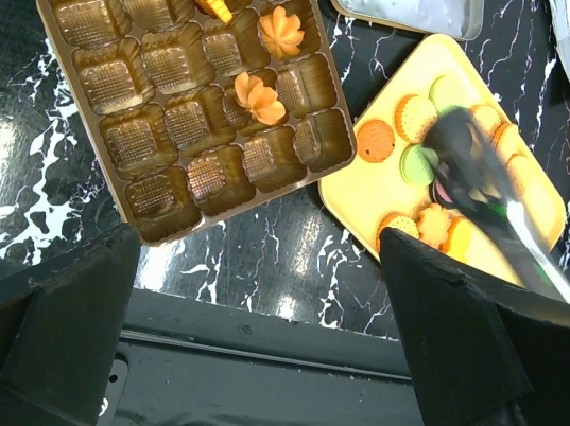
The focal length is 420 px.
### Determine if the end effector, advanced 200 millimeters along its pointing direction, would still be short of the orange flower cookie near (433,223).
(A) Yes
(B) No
(B)

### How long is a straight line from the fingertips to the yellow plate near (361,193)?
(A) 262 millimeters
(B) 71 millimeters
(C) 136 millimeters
(A)

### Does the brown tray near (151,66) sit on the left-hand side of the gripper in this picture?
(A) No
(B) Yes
(B)

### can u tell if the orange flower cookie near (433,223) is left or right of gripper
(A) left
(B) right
(B)

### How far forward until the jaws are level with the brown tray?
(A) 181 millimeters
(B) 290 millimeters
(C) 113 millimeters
(A)

